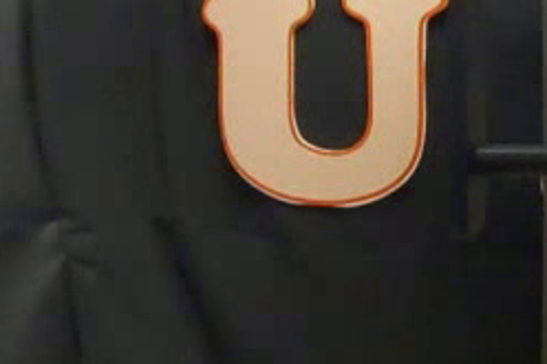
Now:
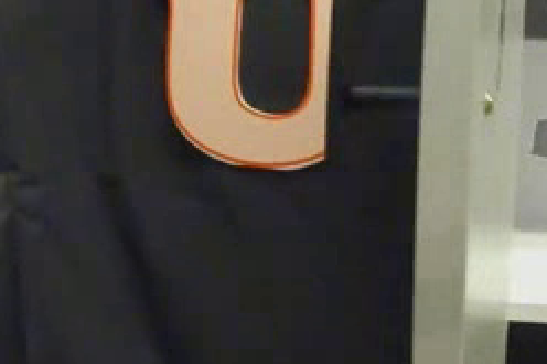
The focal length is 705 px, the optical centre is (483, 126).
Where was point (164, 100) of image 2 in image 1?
[218, 140]
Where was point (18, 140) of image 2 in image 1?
[70, 185]
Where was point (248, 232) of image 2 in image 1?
[313, 272]
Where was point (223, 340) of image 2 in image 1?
out of view
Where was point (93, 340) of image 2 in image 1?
out of view
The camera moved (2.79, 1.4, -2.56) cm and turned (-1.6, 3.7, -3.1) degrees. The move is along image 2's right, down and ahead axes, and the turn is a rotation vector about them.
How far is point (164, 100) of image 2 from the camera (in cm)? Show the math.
Match in image 1: (218, 140)
Lens distortion: too large to triangulate
Estimated depth ≈ 93.2 cm
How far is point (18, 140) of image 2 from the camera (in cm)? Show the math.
Match in image 1: (70, 185)
Lens distortion: too large to triangulate
Estimated depth ≈ 84.8 cm
